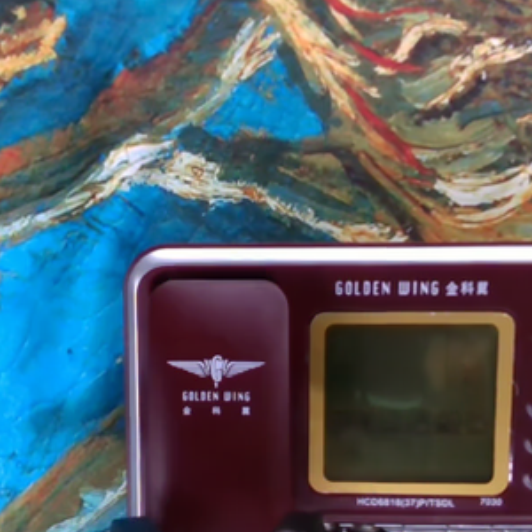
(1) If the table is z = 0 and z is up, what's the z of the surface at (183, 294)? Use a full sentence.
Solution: The surface at (183, 294) is 65 mm above the table.
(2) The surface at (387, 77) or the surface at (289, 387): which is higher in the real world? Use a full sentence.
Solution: Of the surface at (387, 77) and the surface at (289, 387), the surface at (289, 387) is higher.
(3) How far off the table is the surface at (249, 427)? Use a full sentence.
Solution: Measured up from the table, the surface at (249, 427) is at 55 mm.
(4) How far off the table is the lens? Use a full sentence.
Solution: The camera is 350 mm above the table.
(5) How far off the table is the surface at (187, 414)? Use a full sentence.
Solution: The surface at (187, 414) is 56 mm above the table.
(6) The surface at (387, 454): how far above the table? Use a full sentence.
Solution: The surface at (387, 454) is 53 mm above the table.
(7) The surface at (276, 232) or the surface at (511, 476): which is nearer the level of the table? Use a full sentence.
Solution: The one that's lower is the surface at (276, 232).
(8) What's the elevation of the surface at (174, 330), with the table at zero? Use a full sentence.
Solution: The surface at (174, 330) is 62 mm above the table.
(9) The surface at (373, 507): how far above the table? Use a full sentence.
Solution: The surface at (373, 507) is 49 mm above the table.
